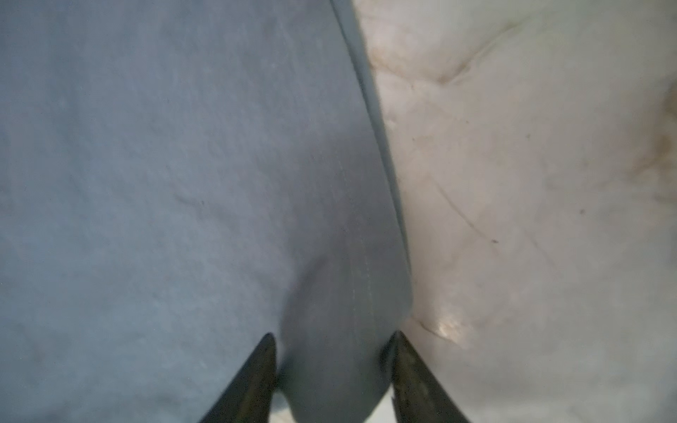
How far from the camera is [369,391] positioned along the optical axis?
0.095 metres

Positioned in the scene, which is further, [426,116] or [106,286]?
[106,286]

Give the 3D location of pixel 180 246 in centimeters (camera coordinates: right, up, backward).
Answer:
(-6.6, -1.5, -10.2)

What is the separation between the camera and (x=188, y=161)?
0.099 metres

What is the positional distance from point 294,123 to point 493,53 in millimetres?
75

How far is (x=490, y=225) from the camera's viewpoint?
0.086 m

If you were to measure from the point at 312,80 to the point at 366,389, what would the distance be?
11.6 centimetres

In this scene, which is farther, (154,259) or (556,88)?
(154,259)

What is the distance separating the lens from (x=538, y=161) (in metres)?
0.083

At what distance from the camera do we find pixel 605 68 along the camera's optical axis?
0.078 meters

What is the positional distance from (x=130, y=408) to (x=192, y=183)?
0.104 meters

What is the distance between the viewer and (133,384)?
0.109m

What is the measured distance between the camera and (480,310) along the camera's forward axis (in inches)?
3.49

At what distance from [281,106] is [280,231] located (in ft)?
0.153

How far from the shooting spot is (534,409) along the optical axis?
88mm

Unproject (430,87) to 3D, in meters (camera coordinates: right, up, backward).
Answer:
(0.035, 0.042, -0.087)

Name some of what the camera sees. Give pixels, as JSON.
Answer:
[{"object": "hem", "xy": [340, 293]}]
